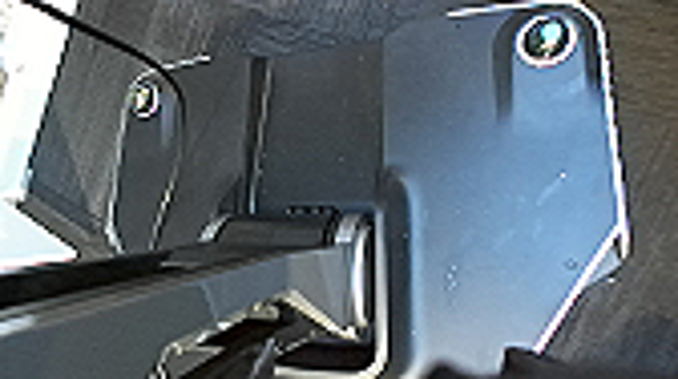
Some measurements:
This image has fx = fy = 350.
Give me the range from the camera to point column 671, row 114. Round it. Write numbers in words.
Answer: Fifty-three centimetres.
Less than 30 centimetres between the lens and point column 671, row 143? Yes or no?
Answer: No.
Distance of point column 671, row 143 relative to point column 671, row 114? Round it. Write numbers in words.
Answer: Four centimetres.
